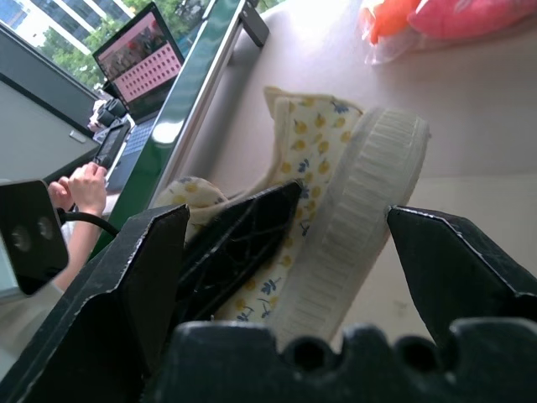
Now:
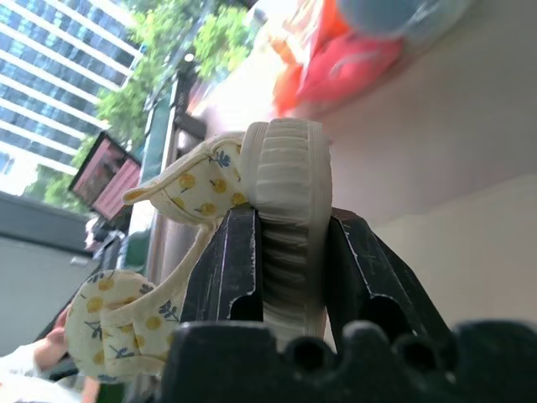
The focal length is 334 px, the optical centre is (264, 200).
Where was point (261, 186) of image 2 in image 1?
moved
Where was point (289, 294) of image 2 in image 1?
moved
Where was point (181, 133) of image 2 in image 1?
[242, 32]
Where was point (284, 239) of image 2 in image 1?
moved
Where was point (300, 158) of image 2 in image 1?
moved
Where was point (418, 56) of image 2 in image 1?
out of view
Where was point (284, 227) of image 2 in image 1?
moved
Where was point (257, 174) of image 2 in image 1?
moved
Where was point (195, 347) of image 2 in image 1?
on the gripper
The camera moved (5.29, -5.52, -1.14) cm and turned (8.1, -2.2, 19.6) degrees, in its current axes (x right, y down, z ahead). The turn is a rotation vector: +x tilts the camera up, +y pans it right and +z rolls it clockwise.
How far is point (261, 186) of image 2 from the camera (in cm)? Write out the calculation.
Same point in image 1: it moved, so can't triangulate
Estimated depth: about 8.5 cm
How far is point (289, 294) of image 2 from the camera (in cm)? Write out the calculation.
Same point in image 1: it moved, so can't triangulate
Estimated depth: about 8.4 cm
